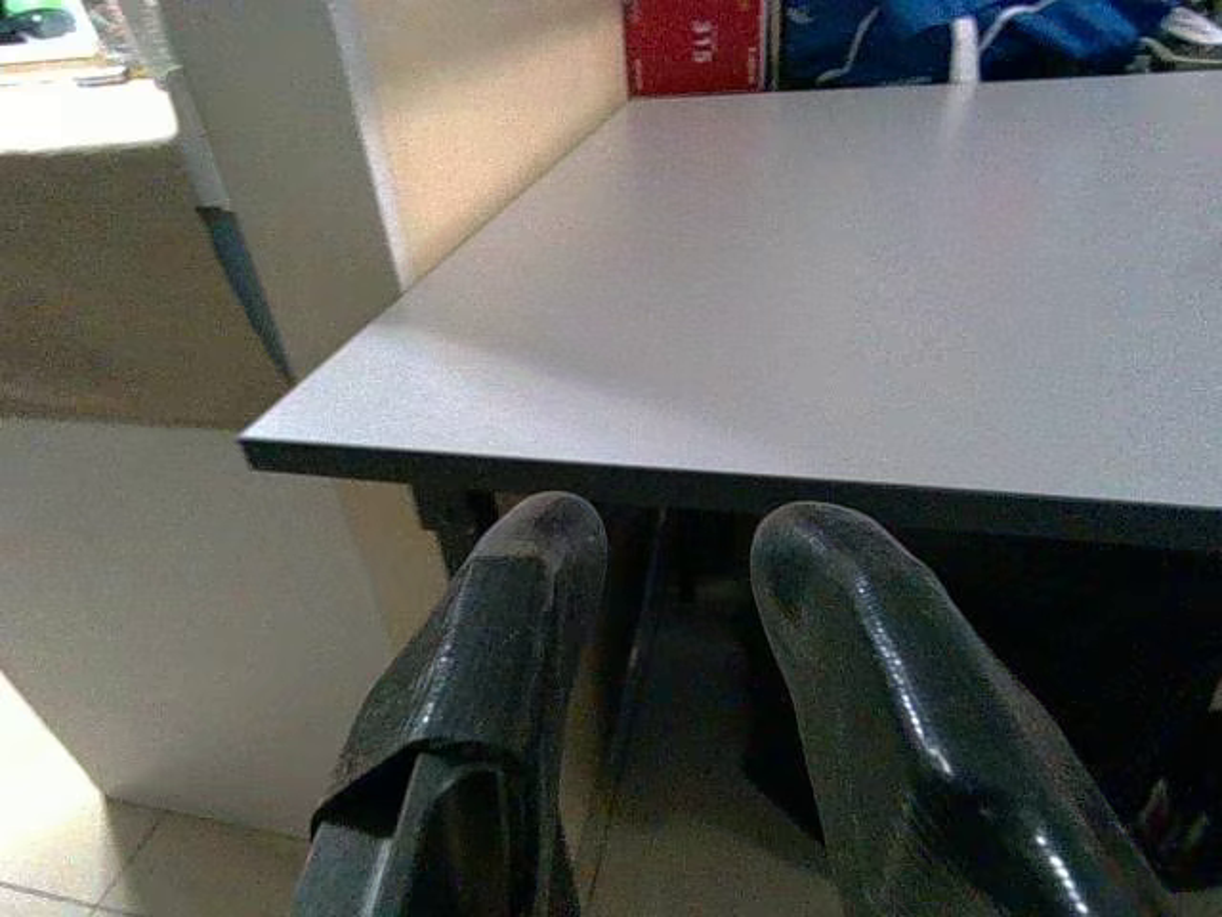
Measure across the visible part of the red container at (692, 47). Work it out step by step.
Actual size ≈ 15.2 cm
Edges: (627, 47), (764, 47)
Apparent size = 764 - 627 = 137 px
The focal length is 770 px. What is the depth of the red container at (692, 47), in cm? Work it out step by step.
Distance from the camera = focal length · actual size / apparent size = 770 · 15.2 / 137 = 85.4 cm
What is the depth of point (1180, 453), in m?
0.249
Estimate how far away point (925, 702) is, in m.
0.061
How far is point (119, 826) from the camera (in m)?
0.965
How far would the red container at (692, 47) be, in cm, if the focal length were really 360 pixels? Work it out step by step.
Distance from the camera = focal length · actual size / apparent size = 360 · 15.2 / 137 = 39.9 cm
